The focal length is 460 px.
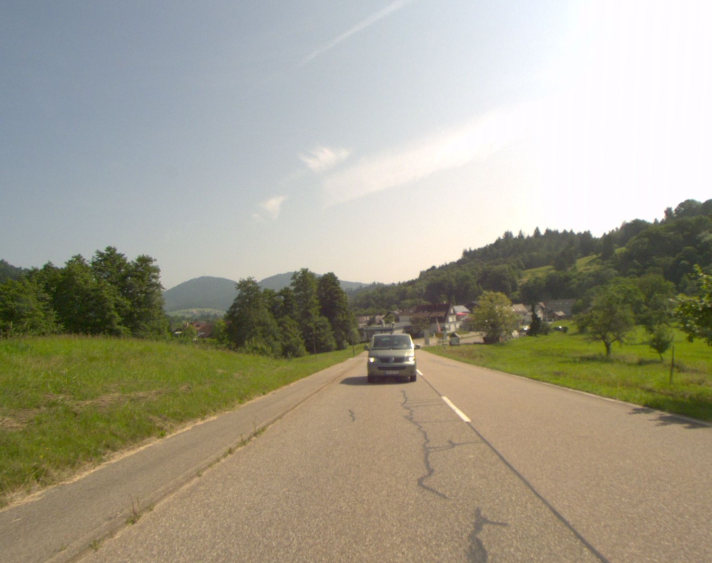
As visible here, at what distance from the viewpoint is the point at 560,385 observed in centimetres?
1381

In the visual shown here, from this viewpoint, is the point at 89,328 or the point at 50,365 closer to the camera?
the point at 50,365

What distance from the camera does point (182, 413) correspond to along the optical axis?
929 cm

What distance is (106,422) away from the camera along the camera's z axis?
7485mm

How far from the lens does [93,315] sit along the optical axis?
63152 millimetres

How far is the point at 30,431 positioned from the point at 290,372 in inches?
554

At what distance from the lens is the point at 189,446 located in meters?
7.46

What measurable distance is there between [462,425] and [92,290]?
226 ft

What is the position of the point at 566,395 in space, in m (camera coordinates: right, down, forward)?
(5.93, 3.17, 12.02)

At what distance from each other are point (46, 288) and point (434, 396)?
66.7 metres

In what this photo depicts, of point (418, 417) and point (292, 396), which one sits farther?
point (292, 396)

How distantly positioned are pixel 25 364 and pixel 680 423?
475 inches

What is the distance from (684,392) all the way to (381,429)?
8.98 m

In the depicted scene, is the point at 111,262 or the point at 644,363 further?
the point at 111,262

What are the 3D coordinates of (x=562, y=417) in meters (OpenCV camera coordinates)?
(4.22, 2.76, 8.67)

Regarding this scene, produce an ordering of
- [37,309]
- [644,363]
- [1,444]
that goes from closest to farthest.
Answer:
[1,444] < [644,363] < [37,309]

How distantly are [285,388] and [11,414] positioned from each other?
10040mm

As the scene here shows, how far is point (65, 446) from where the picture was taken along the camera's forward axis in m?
6.22

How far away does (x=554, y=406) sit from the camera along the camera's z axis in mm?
10274

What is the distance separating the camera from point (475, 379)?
17889 mm

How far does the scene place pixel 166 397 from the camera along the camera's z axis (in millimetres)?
10043

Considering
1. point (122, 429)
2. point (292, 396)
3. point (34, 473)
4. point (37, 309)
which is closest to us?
point (34, 473)

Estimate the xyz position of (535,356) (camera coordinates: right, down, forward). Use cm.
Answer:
(2668, 1112, 6472)
